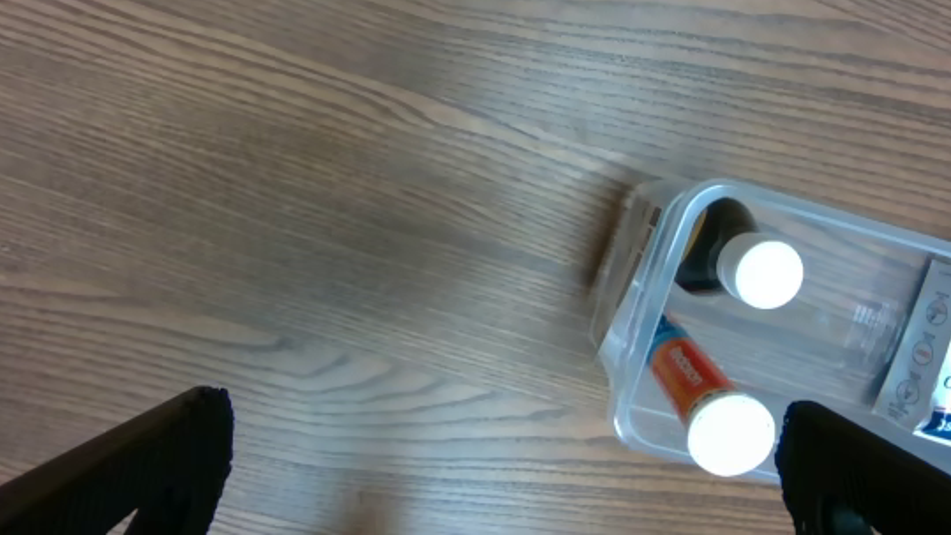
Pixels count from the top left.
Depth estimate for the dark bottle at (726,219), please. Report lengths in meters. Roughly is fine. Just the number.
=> 0.28
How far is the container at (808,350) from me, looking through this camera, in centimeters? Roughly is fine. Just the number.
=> 38
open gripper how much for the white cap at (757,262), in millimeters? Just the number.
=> 35
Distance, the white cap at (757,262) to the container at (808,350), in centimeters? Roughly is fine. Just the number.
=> 18
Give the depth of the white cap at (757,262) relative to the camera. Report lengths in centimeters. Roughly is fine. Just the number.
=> 24
